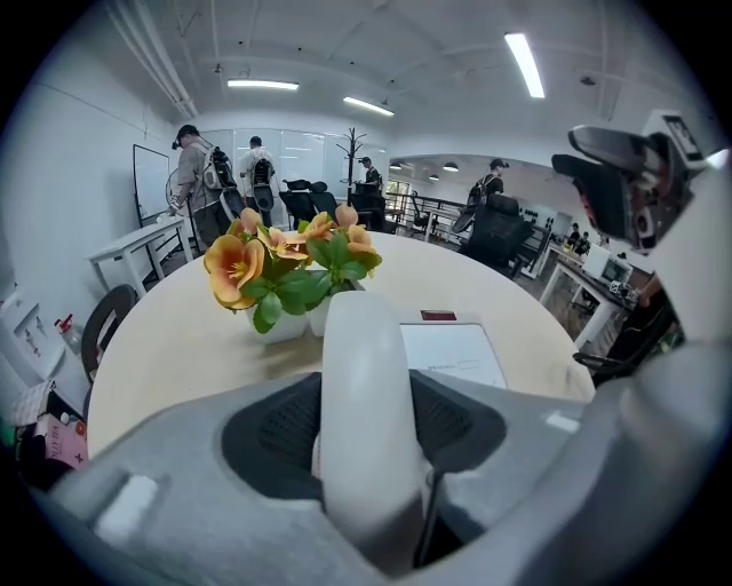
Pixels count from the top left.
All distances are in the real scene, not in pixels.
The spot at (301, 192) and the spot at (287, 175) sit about 2.615m from each other.
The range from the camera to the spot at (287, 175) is 3.449m.
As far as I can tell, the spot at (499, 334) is 0.281m from the camera.
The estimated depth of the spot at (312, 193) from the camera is 1.608m.
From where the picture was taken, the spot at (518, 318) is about 0.323m away.
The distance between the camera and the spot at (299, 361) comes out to 0.206m.
